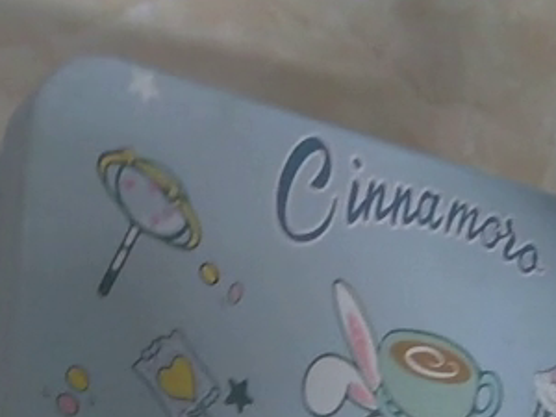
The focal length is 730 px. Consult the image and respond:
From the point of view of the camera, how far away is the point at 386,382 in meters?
0.149

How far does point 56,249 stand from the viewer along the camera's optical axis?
11.0 cm

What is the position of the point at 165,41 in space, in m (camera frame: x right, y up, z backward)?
(-0.035, 0.052, -0.229)

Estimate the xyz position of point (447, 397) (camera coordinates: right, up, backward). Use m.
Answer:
(0.035, -0.040, -0.160)

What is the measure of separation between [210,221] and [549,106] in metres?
0.268

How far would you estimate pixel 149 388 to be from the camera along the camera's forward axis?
0.379 feet

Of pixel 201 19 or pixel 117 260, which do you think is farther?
pixel 201 19

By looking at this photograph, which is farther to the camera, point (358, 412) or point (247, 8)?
point (247, 8)

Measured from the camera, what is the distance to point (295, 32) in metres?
0.267

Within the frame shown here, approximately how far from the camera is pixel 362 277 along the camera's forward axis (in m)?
0.151

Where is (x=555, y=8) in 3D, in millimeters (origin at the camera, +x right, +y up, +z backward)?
(130, 95, -381)

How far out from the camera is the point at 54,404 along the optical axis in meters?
0.105

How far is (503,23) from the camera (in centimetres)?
35.1

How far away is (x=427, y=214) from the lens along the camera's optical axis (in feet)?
0.551

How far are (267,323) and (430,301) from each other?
0.045 m

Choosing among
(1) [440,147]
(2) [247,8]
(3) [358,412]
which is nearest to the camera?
(3) [358,412]

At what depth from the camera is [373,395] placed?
146 mm

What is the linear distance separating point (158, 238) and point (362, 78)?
0.176 meters

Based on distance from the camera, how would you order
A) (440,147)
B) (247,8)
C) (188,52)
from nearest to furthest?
(188,52), (247,8), (440,147)

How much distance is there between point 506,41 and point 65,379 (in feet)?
0.961

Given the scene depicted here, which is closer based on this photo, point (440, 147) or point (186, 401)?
point (186, 401)
